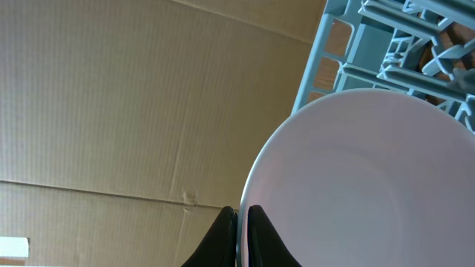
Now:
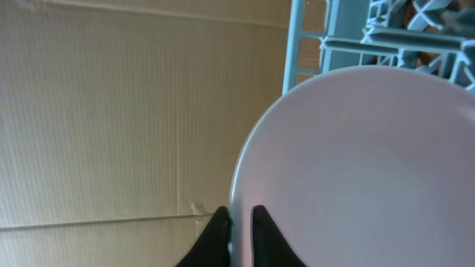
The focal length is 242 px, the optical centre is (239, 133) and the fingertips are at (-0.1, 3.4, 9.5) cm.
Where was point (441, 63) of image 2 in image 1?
[446, 108]
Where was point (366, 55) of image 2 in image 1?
[378, 86]
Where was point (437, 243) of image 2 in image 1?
out of view
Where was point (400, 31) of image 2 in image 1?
[413, 73]
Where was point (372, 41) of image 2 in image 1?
[387, 77]
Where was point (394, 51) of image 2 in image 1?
[405, 89]
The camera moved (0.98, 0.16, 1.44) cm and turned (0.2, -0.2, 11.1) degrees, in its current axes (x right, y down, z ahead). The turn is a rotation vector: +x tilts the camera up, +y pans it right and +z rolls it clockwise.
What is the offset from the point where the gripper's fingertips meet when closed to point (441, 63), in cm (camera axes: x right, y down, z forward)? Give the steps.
In image 1: (446, 108)
Lens distortion: small
Corrected for the turn = (446, 108) rotated by (-0.2, 0.2, -11.1) degrees = (439, 69)
Parallax in y = 69 - 63 = 6 px, too small to triangulate
Depth by eye ≈ 18.3 cm
Right of the camera ≈ 15.5 cm
Down from the camera ≈ -5.4 cm
Offset = (right, down, depth) - fingertips = (15.5, -5.4, 18.3) - (-0.1, 3.4, 9.5) = (15.6, -8.8, 8.8) cm
Would the fingertips close on that exact spot? no
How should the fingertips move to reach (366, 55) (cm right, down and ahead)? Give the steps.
In image 1: (378, 86)
Lens distortion: small
Corrected for the turn = (378, 86) rotated by (-0.2, 0.2, -11.1) degrees = (367, 61)
Parallax in y = 61 - 55 = 6 px, too small to triangulate
Depth by eye ≈ 26.1 cm
Right of the camera ≈ 13.8 cm
Down from the camera ≈ -8.6 cm
Offset = (right, down, depth) - fingertips = (13.8, -8.6, 26.1) - (-0.1, 3.4, 9.5) = (13.9, -12.0, 16.6) cm
Would the fingertips close on that exact spot? no
